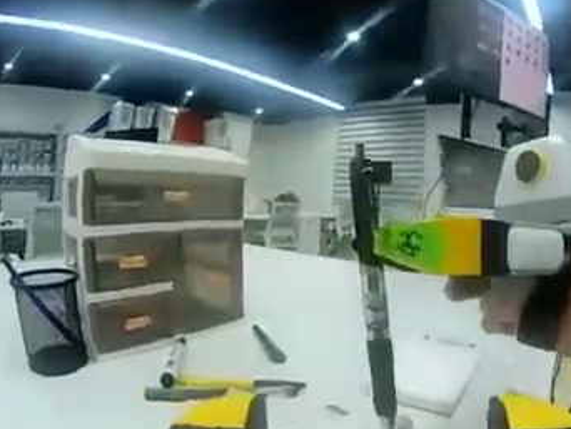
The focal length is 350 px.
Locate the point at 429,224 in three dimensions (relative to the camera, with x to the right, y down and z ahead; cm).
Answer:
(5.9, 0.4, 13.5)

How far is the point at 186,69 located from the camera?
4463mm

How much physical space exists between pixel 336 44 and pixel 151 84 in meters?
2.905

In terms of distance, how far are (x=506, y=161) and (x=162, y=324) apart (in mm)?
396

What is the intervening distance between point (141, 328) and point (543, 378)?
44.9 cm

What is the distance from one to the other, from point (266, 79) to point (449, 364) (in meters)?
4.892

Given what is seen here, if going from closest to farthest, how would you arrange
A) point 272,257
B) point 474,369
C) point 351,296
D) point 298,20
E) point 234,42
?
point 474,369 < point 351,296 < point 272,257 < point 298,20 < point 234,42

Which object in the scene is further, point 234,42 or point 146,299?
point 234,42

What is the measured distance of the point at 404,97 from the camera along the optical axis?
4.883 metres

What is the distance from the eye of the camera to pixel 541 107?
0.949 meters

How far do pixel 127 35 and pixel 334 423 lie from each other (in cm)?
399.9

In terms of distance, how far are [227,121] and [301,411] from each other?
6.211 metres

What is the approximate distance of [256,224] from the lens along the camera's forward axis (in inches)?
159.57

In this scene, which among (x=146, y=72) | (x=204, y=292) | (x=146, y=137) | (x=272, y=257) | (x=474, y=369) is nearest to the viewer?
(x=474, y=369)

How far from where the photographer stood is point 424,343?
36.3 cm

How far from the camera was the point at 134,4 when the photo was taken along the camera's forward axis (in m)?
2.799

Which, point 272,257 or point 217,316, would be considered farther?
point 272,257

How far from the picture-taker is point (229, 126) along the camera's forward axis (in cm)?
596.9

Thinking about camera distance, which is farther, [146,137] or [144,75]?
[144,75]

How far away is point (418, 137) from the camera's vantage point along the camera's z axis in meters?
4.716

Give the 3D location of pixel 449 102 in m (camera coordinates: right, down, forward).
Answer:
(2.275, -1.650, 4.474)

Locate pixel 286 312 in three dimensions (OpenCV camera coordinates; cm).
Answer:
(-0.2, 15.4, 54.4)

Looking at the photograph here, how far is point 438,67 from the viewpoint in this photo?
2.564 ft
